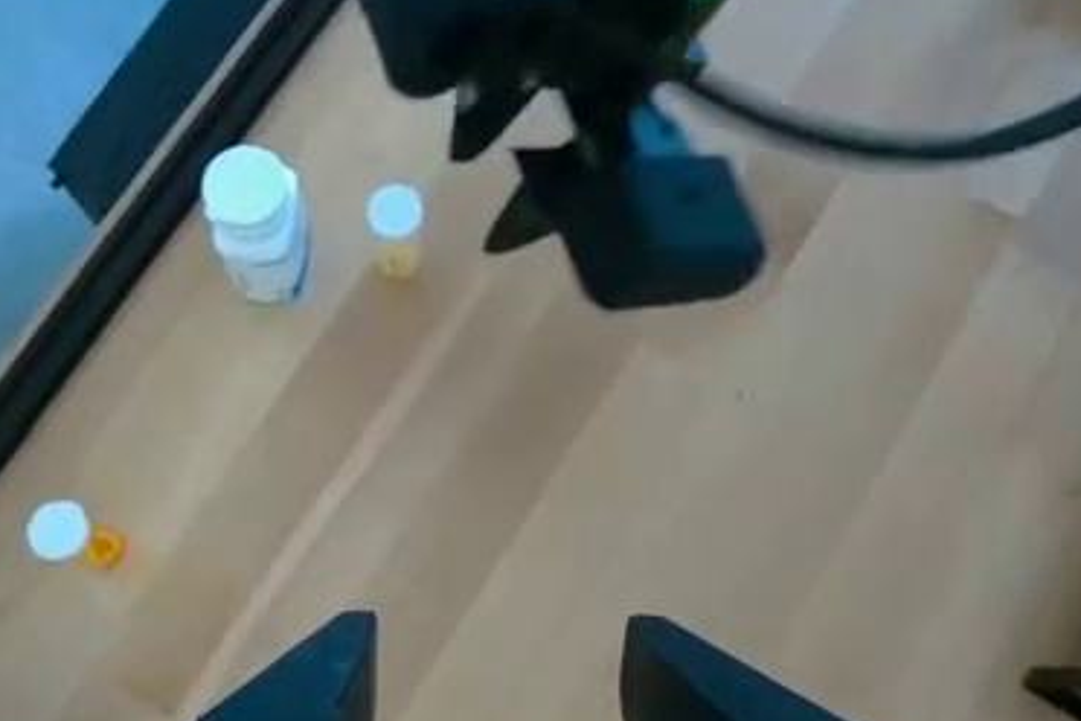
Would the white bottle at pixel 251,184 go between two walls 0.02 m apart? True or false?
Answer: False.
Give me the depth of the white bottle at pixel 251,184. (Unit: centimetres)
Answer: 42.3 cm.
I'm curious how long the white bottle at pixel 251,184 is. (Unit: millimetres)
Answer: 80 mm.
